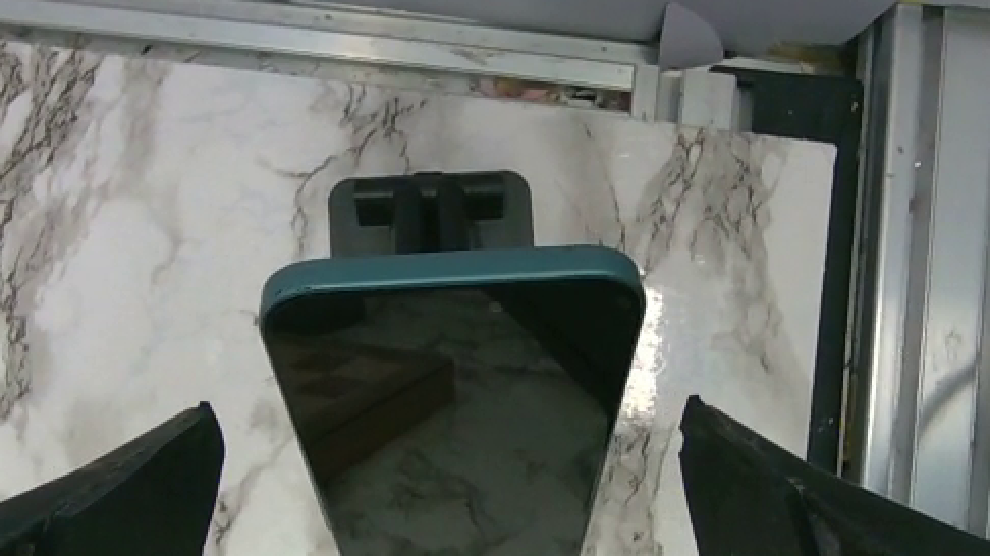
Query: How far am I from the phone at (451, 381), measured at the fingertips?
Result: 1.3 centimetres.
